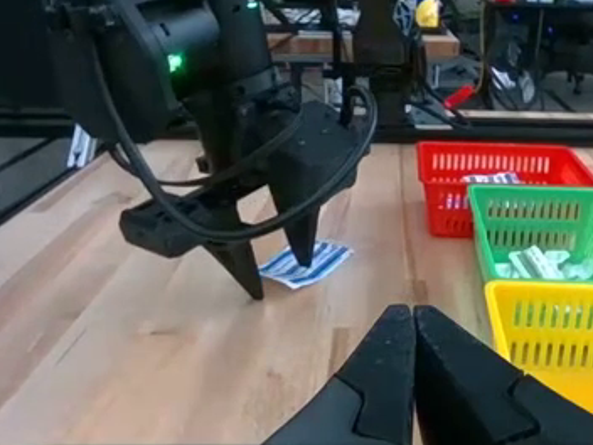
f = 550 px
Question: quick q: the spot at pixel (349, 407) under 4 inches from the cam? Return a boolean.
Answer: true

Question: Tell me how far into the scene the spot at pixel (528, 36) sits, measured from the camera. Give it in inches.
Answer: approx. 136.5 inches

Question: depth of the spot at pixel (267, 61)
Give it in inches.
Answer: approx. 13.3 inches

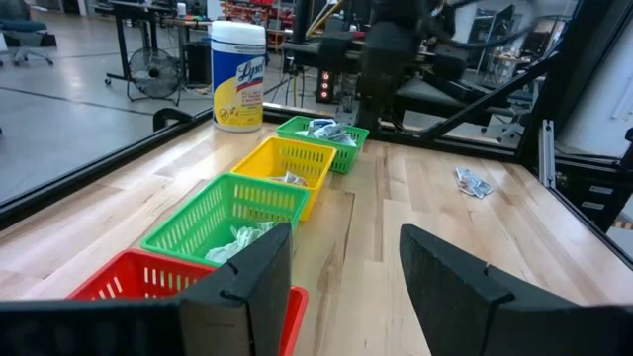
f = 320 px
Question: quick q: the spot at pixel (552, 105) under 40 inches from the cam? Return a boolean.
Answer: true

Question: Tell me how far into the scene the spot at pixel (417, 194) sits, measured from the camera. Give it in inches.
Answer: approx. 21.8 inches

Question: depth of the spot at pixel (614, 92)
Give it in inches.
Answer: approx. 24.5 inches

